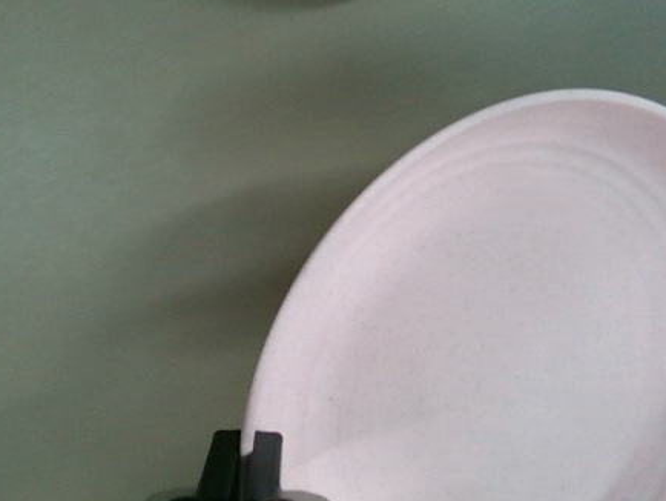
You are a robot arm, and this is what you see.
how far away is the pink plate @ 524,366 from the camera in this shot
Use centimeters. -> 18.6 centimeters
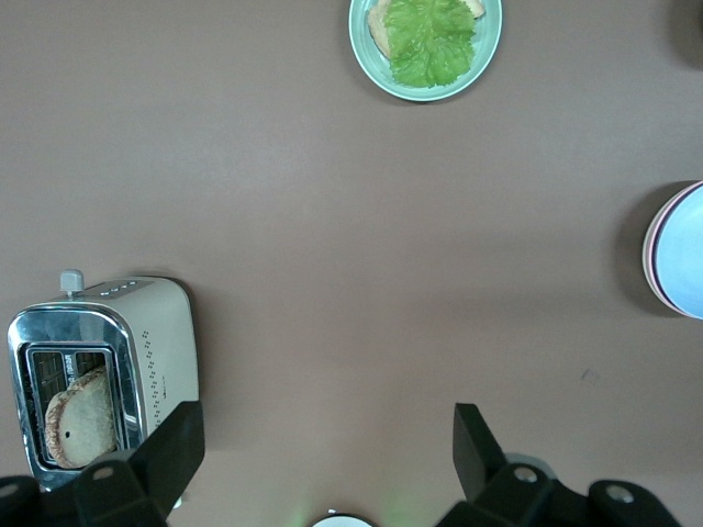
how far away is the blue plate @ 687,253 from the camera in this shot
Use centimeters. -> 58.7 centimeters
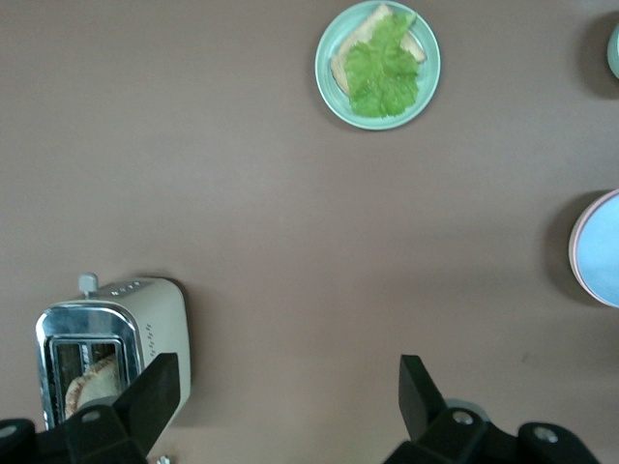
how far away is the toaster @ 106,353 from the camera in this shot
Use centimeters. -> 53.5 centimeters
